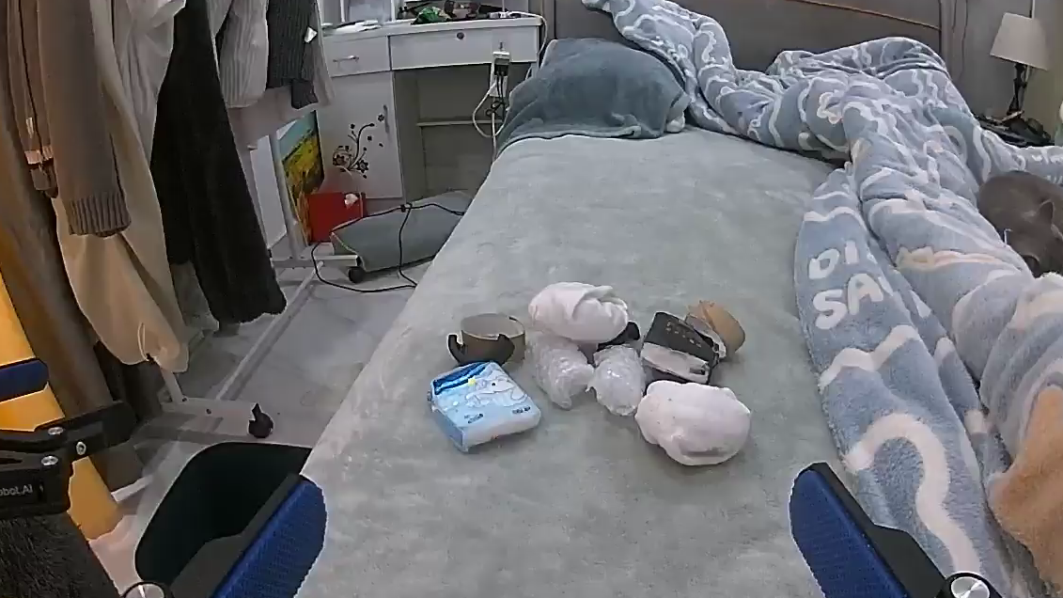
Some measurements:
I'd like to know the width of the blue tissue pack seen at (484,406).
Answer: 2.4 in
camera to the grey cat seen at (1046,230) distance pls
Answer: 21.6 in
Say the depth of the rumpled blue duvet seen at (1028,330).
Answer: 9.3 in
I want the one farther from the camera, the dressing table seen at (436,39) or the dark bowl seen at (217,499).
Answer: The dressing table
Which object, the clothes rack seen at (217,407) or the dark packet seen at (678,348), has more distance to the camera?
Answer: The clothes rack
